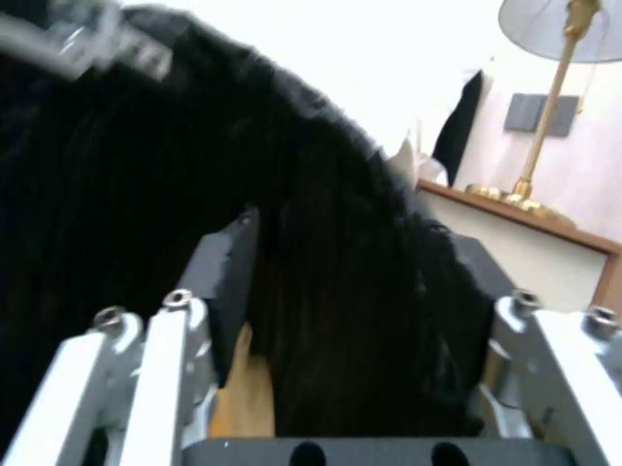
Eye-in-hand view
The point at (x=570, y=28) to the point at (x=433, y=63), how far? Use meters. Answer: 0.399
Looking from the camera, how much further away is the point at (x=512, y=144) than the point at (x=570, y=28)? Use meters. Answer: 0.315
Let me check the distance from the point at (x=512, y=144) to the point at (x=498, y=115). Use meters. Answer: 0.097
How distant is the point at (x=491, y=110) from the point at (x=575, y=96)? Use meters. Answer: 0.227
Compare the point at (x=575, y=96) with the point at (x=498, y=115): which one is closer to the camera? Answer: point at (x=575, y=96)
what is distance of the point at (x=420, y=75) to the camera
Use meters. Answer: 1.020
Estimate the camera's range to the point at (x=491, y=110). Use meters. Answer: 1.099
